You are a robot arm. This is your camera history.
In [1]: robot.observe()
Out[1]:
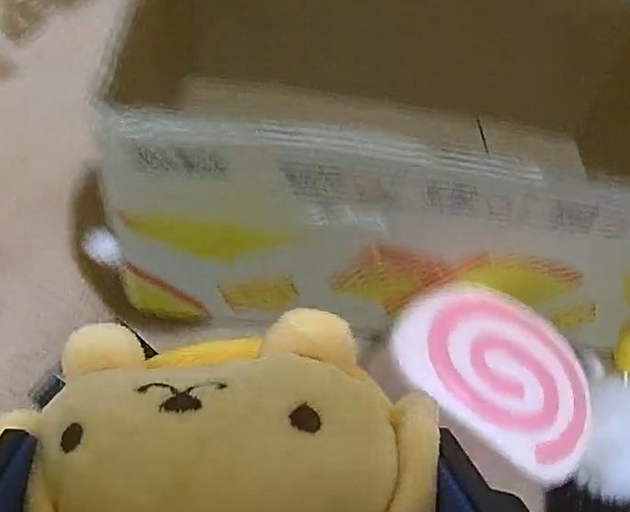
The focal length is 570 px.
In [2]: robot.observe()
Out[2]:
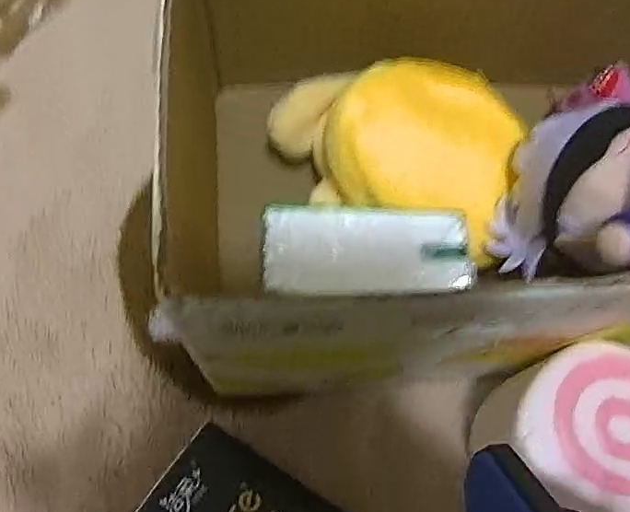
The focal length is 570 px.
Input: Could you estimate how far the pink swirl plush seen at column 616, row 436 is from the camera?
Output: Roughly 15 centimetres.
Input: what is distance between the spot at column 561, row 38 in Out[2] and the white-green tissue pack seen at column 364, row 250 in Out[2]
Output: My estimate is 17 centimetres.
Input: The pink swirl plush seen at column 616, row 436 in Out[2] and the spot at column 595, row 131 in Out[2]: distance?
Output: Straight line: 10 centimetres.
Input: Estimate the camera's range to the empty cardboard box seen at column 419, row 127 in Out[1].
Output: Around 31 centimetres.
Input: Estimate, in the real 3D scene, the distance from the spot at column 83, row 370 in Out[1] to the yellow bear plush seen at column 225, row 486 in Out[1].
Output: Around 5 centimetres.
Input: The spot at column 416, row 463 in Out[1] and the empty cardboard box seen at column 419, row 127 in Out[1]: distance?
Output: About 24 centimetres, straight-line.
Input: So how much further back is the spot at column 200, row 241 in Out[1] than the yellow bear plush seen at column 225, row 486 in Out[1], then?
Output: by 8 centimetres
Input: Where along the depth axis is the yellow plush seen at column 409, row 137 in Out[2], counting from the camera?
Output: I'd estimate 20 centimetres.
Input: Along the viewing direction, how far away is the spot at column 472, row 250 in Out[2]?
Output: Roughly 20 centimetres from the viewpoint.
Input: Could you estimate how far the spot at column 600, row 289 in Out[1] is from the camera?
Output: 20 centimetres or so.
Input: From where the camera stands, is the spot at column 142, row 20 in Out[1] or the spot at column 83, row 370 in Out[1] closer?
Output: the spot at column 83, row 370 in Out[1]
